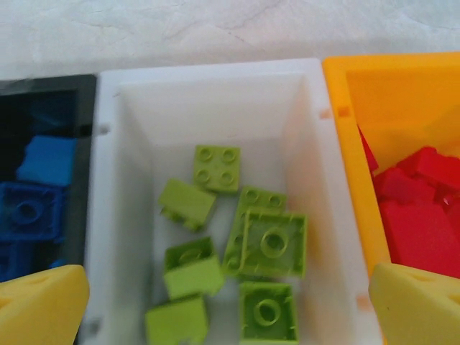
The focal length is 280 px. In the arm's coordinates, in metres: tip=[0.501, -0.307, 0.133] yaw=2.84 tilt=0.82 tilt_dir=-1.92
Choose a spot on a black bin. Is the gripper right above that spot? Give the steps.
Black bin: at (44, 83)
Where the gripper would land: (222, 280)
Error right in the picture ~ -0.095 m
Error up in the picture ~ 0.098 m
Picture right, in the arm's axes = (cos(yaw), sin(yaw)) = (cos(2.84), sin(2.84)) = (-0.955, 0.297)
Picture up, in the arm's axes = (-sin(yaw), cos(yaw)) = (-0.297, -0.955)
Move = error right * picture right + error up * picture up = -0.095 * (-0.955, 0.297) + 0.098 * (-0.297, -0.955) = (0.062, -0.122) m
Target = tip + move = (0.501, -0.307) + (0.062, -0.122) = (0.563, -0.429) m
Length of the move = sqrt(0.062**2 + (-0.122)**2) = 0.137 m
Lined up (within 0.02 m)? 0.137 >= 0.02, so no
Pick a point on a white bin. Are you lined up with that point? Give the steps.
White bin: at (108, 180)
Where the gripper would land: (222, 280)
Error right in the picture ~ -0.054 m
Error up in the picture ~ 0.044 m
Picture right, in the arm's axes = (cos(yaw), sin(yaw)) = (cos(2.84), sin(2.84)) = (-0.955, 0.297)
Picture up, in the arm's axes = (-sin(yaw), cos(yaw)) = (-0.297, -0.955)
Move = error right * picture right + error up * picture up = -0.054 * (-0.955, 0.297) + 0.044 * (-0.297, -0.955) = (0.039, -0.058) m
Target = tip + move = (0.501, -0.307) + (0.039, -0.058) = (0.540, -0.365) m
Length of the move = sqrt(0.039**2 + (-0.058)**2) = 0.070 m
Lined up (within 0.02 m)? 0.070 >= 0.02, so no
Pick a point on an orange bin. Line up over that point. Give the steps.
Orange bin: at (345, 144)
Where the gripper would land: (222, 280)
Error right in the picture ~ 0.058 m
Error up in the picture ~ 0.061 m
Picture right, in the arm's axes = (cos(yaw), sin(yaw)) = (cos(2.84), sin(2.84)) = (-0.955, 0.297)
Picture up, in the arm's axes = (-sin(yaw), cos(yaw)) = (-0.297, -0.955)
Move = error right * picture right + error up * picture up = 0.058 * (-0.955, 0.297) + 0.061 * (-0.297, -0.955) = (-0.074, -0.041) m
Target = tip + move = (0.501, -0.307) + (-0.074, -0.041) = (0.427, -0.348) m
Length of the move = sqrt((-0.074)**2 + (-0.041)**2) = 0.085 m
Lined up before moving (within 0.02 m)? 0.085 >= 0.02, so no
